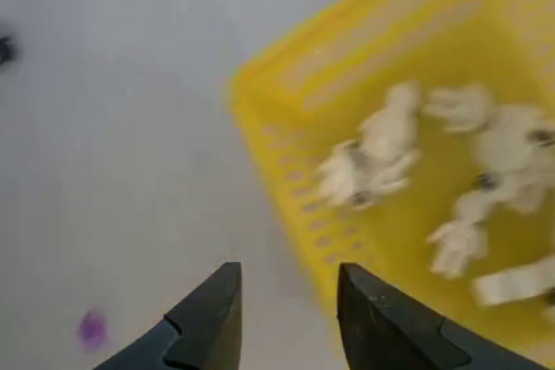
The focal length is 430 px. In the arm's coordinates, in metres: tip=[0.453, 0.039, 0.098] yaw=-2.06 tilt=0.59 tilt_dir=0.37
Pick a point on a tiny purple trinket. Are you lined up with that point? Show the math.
Tiny purple trinket: at (94, 324)
Spot straight below the gripper: (376, 260)
Gap right in the picture ≈ -0.165 m
Gap up in the picture ≈ -0.046 m
Picture right, in the arm's axes = (cos(yaw), sin(yaw)) = (cos(-2.06), sin(-2.06)) = (-0.470, -0.883)
Picture up, in the arm's axes = (-sin(yaw), cos(yaw)) = (0.883, -0.470)
Move = gap right * picture right + gap up * picture up = -0.165 * (-0.470, -0.883) + (-0.046) * (0.883, -0.470) = (0.037, 0.167) m
New position = tip + move = (0.453, 0.039) + (0.037, 0.167) = (0.490, 0.206) m
Length of the move = sqrt(0.037^2 + 0.167^2) = 0.171 m
Lined up (within 0.02 m)? 0.171 >= 0.02, so no
